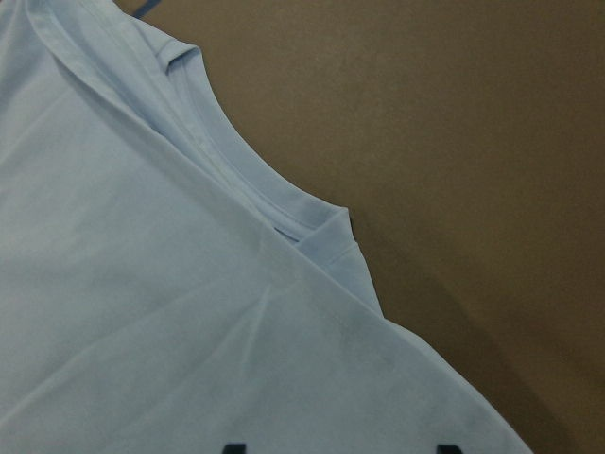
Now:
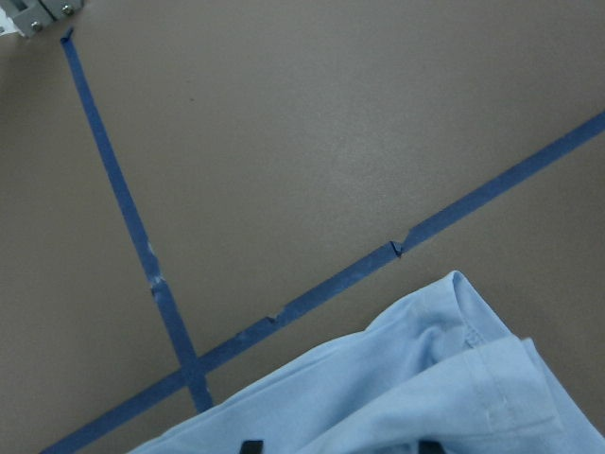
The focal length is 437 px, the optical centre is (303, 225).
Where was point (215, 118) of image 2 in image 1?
out of view
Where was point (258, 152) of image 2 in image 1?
out of view
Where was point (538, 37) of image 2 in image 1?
out of view
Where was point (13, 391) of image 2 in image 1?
out of view
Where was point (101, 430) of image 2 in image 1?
out of view
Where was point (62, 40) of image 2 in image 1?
out of view
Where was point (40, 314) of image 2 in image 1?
out of view
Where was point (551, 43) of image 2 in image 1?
out of view
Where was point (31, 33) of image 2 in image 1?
out of view
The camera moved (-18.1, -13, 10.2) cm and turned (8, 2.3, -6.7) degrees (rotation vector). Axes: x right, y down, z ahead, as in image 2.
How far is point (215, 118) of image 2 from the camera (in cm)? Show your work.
Match in image 1: out of view, so can't triangulate
Depth ≈ 31.3 cm
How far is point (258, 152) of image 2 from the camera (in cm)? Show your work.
Match in image 1: out of view, so can't triangulate
Depth ≈ 28.9 cm
